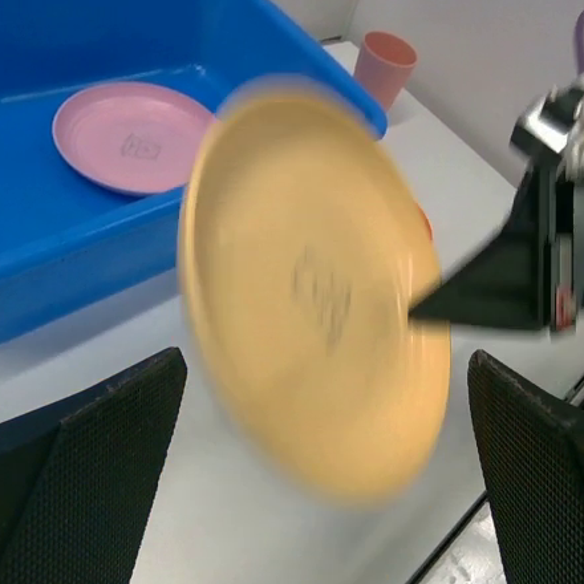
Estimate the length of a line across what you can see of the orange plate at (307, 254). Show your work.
True span ≈ 19.0 cm
Edges: (267, 91), (362, 500)
Span in pixels = √((362 - 267)² + (500 - 91)²) = 420 px
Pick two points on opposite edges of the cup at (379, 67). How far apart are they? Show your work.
True span ≈ 7.6 cm
Edges: (359, 57), (406, 81)
Span in pixels = √((406 - 359)² + (81 - 57)²) = 53 px
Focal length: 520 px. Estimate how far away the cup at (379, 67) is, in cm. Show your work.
Distance = focal length · true span / span in pixels = 520 · 7.6 / 53 = 74.6 cm
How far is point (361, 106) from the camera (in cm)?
62.1
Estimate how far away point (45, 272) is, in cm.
41.5
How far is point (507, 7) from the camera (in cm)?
78.6
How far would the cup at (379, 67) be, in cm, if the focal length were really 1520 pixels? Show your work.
Distance = focal length · true span / span in pixels = 1520 · 7.6 / 53 = 218.0 cm
